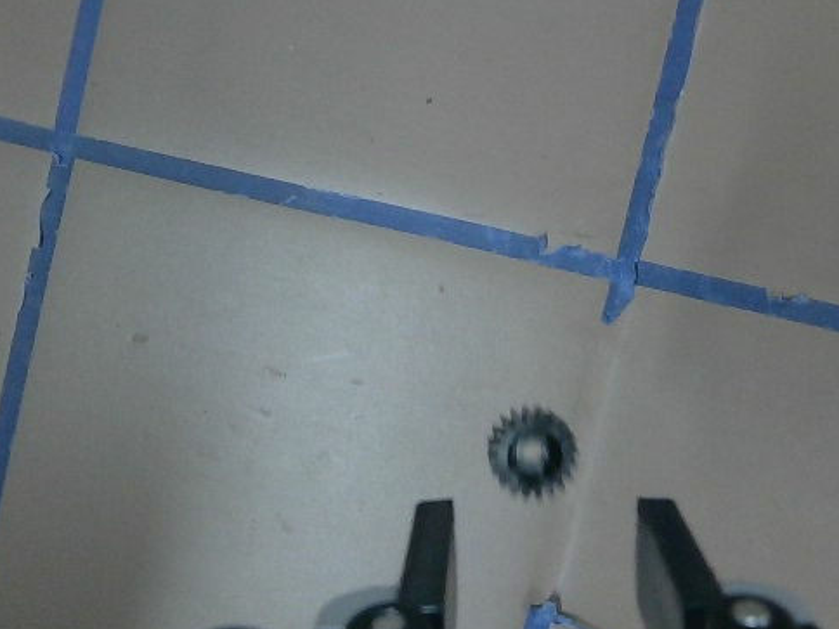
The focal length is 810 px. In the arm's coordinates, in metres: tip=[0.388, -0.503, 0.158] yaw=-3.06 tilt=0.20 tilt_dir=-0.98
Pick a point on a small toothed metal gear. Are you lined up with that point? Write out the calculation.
Small toothed metal gear: pixel (534, 453)
Spot straight below the gripper: (557, 425)
Error right in the picture ≈ -0.009 m
Error up in the picture ≈ -0.011 m
Picture right, in the arm's axes = (cos(yaw), sin(yaw)) = (cos(-3.06), sin(-3.06)) = (-0.997, -0.082)
Picture up, in the arm's axes = (-sin(yaw), cos(yaw)) = (0.082, -0.997)
Move = error right · picture right + error up · picture up = -0.009 · (-0.997, -0.082) + (-0.011) · (0.082, -0.997) = (0.008, 0.012) m
Target = tip + move = (0.388, -0.503) + (0.008, 0.012) = (0.396, -0.491) m
Distance to move = √(0.008² + 0.012²) = 0.014 m
Lined up (within 0.02 m)? 0.014 < 0.02, so yes
